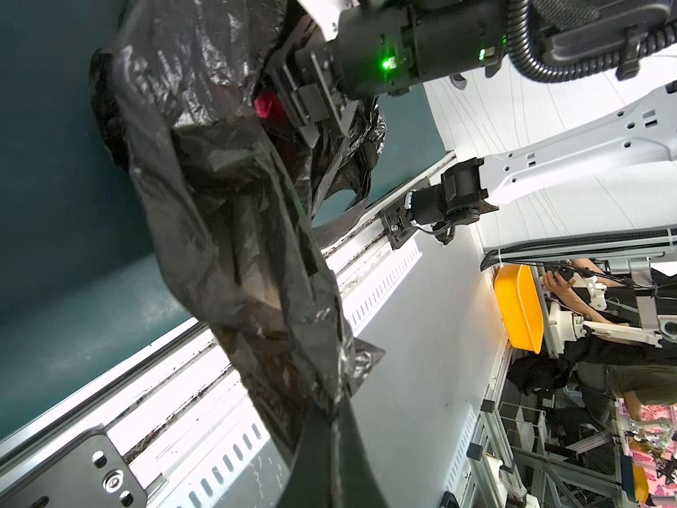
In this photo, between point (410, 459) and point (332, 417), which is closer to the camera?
point (332, 417)

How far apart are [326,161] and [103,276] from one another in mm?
195

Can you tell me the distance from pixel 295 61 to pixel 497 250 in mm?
762

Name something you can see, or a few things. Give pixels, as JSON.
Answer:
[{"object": "red apple", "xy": [267, 107]}]

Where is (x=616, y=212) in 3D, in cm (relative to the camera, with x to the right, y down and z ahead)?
(58.0, -8.2, 60.7)

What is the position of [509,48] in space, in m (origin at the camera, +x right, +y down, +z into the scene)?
(0.102, -0.115, 0.169)

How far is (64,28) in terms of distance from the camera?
0.206m

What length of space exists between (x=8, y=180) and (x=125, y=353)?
13.3cm

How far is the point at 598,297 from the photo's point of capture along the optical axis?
3.714 ft

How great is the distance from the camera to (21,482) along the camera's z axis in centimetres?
17.1

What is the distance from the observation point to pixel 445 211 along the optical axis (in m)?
0.473

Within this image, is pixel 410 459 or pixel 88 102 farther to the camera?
pixel 410 459

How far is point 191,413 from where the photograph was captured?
243 millimetres

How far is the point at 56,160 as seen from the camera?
0.645 ft

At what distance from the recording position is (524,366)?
1.517 m

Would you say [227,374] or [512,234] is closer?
[227,374]

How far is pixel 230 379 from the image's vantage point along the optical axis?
269 millimetres

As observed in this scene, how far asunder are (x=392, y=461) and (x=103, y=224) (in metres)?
0.451
